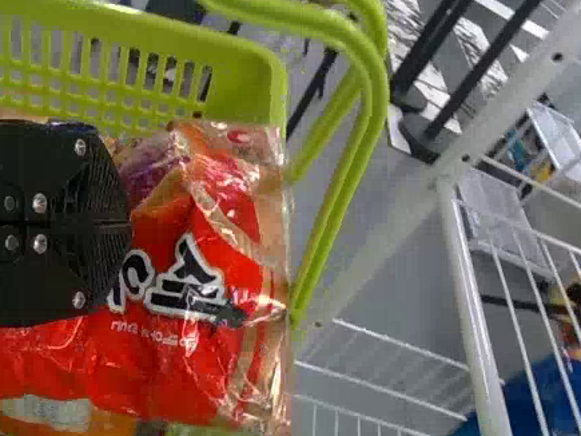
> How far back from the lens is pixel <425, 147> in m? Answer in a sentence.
In this image, the depth of pixel <425, 147> is roughly 2.50 m.
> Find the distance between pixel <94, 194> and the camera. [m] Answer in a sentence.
The image puts pixel <94, 194> at a depth of 0.16 m.
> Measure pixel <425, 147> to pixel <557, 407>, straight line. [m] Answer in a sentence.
Pixel <557, 407> lies at a distance from pixel <425, 147> of about 2.26 m.
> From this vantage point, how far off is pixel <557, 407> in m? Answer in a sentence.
Pixel <557, 407> appears at a camera distance of 0.33 m.
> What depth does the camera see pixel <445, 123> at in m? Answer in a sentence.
Measured from the camera, pixel <445, 123> is 2.62 m away.
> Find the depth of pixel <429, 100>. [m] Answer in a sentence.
Pixel <429, 100> has a depth from the camera of 2.87 m.
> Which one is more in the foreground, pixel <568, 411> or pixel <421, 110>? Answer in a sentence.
Depth-wise, of pixel <568, 411> and pixel <421, 110>, the nearer is pixel <568, 411>.
